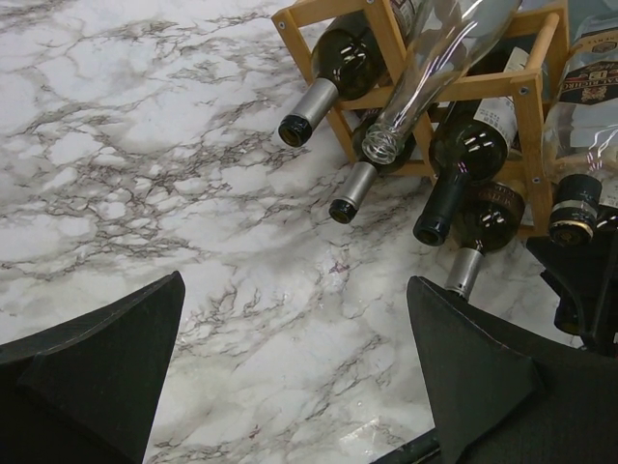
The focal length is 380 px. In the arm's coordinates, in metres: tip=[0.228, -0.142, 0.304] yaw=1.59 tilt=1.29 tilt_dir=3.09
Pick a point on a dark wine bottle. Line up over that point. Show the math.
Dark wine bottle: pixel (488, 217)
Where the gripper would land: (247, 359)
Error right in the image ≈ 0.244 m
Error up in the image ≈ 0.139 m
Image right, in the arm's axes = (cos(yaw), sin(yaw)) = (cos(1.59), sin(1.59)) = (-0.019, 1.000)
Image up, in the arm's axes = (-sin(yaw), cos(yaw)) = (-1.000, -0.019)
Move = error right × image right + error up × image up = 0.244 × (-0.019, 1.000) + 0.139 × (-1.000, -0.019) = (-0.144, 0.241) m
Goal = tip + move = (0.228, -0.142) + (-0.144, 0.241) = (0.084, 0.099) m
Distance to move = √((-0.144)² + 0.241²) = 0.281 m
Lined up to begin with (within 0.02 m)? 0.281 ≥ 0.02, so no
